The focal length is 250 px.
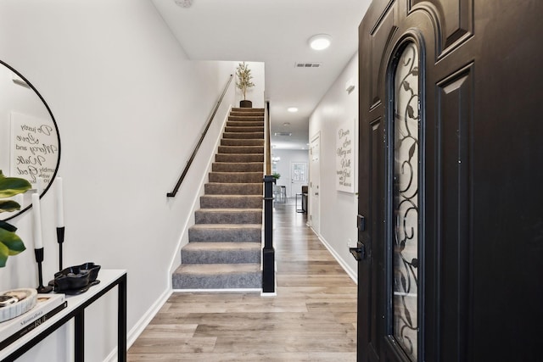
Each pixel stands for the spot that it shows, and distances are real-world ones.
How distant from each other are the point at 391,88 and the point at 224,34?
1.95 metres

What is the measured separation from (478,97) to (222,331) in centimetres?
208

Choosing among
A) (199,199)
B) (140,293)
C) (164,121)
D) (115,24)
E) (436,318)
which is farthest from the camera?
(199,199)

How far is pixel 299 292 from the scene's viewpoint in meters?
2.56

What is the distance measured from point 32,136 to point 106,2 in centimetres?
99

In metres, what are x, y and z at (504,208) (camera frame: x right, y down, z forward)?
(0.46, 0.05, 0.50)

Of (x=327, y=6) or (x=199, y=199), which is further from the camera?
(x=199, y=199)

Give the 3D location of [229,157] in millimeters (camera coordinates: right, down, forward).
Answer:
(-766, -433, 4586)

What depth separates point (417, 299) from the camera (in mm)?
827

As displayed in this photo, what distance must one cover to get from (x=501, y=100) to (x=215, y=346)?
2.01 m

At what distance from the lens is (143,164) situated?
76.9 inches

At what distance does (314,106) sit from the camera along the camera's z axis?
5004mm

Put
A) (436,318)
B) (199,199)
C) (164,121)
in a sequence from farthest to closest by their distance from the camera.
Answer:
(199,199) → (164,121) → (436,318)

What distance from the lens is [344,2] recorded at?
1956 millimetres

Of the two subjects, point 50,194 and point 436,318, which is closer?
point 436,318

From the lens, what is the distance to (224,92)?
499cm

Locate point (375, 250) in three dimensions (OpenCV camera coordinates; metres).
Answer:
(0.45, 0.30, 1.08)

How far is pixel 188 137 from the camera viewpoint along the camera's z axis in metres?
3.04

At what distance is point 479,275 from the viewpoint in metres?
0.55

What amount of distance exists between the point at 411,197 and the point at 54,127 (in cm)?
153

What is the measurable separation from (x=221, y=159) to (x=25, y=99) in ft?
11.7

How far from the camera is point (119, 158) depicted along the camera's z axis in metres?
1.64

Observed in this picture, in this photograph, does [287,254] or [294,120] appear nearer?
[287,254]
